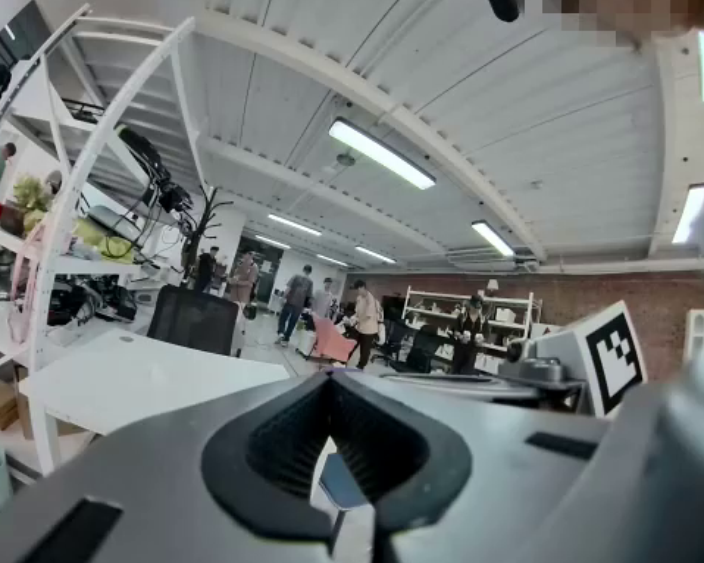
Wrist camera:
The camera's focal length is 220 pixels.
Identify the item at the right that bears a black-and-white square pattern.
It is a white panel or box with a fiducial marker on it.
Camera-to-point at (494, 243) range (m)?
Around 3.04 meters.
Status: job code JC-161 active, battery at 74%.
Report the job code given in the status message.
JC-161
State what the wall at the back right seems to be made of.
It seems to be made of reddish-brown brick.
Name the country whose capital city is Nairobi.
Nairobi is the capital of Kenya.
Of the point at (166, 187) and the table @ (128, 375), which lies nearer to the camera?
The table @ (128, 375) is closer.
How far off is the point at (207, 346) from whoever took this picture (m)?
About 1.10 meters.
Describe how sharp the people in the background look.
Small and somewhat blurry.
